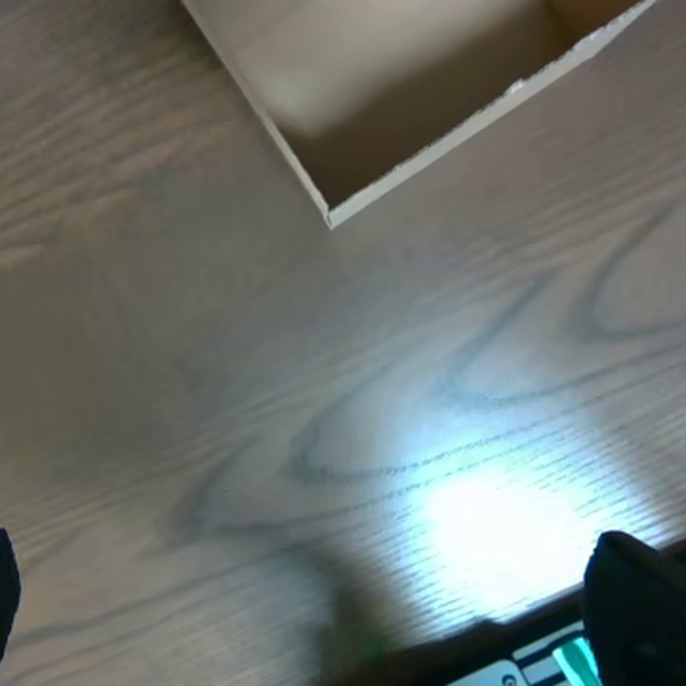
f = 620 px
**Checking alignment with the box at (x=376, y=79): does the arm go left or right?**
right

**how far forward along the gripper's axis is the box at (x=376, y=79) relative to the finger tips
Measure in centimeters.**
35.1

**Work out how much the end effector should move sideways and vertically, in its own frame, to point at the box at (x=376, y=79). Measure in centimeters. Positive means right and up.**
5.1, 5.1

